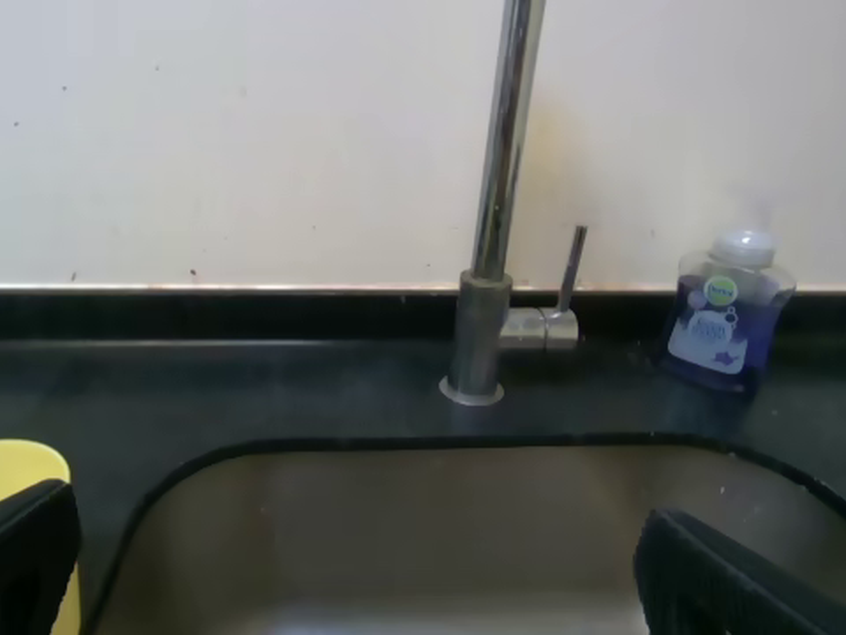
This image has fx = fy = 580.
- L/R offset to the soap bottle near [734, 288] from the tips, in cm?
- 23.3 centimetres right
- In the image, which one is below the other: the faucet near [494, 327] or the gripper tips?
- The gripper tips
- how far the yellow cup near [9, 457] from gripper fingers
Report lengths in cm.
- Approx. 21.3 centimetres
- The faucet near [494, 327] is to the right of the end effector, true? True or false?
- True
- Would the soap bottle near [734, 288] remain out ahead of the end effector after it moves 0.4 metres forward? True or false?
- False
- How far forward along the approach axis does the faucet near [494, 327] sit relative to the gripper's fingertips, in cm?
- Approx. 23.6 centimetres
